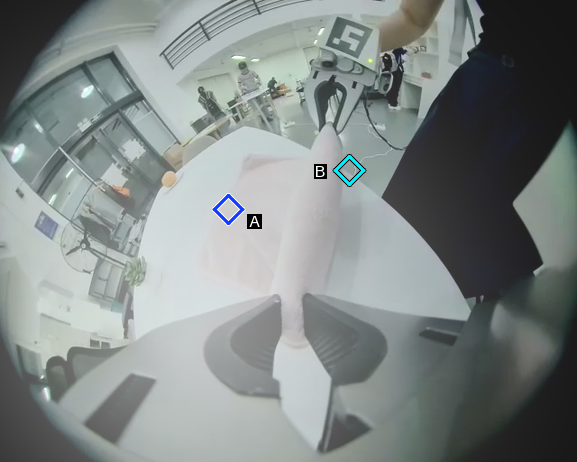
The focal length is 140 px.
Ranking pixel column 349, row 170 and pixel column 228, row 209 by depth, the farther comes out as pixel column 349, row 170.
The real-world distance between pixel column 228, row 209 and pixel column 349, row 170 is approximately 130.6 cm.
